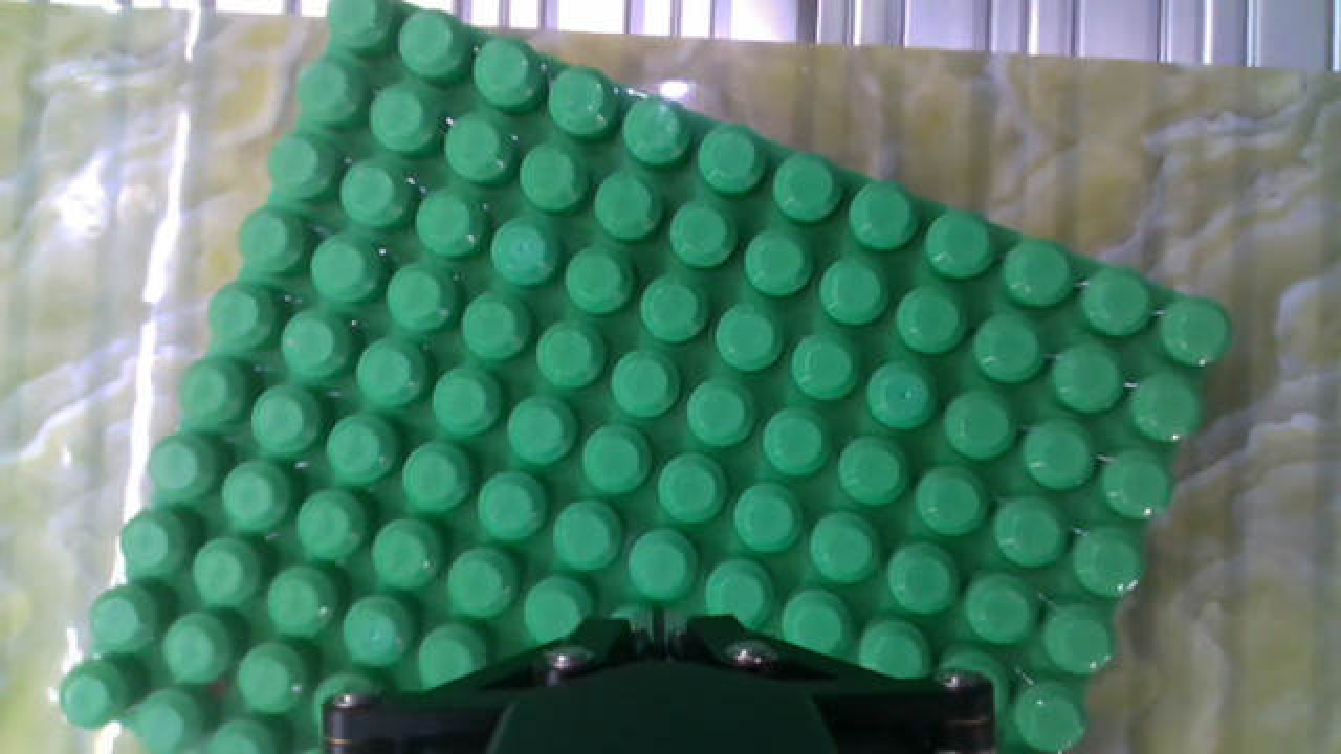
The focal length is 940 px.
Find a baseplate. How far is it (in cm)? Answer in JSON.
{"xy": [625, 369], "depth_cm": 37.0}
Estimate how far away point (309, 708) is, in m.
0.369
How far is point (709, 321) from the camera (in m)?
0.377
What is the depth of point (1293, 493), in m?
0.427
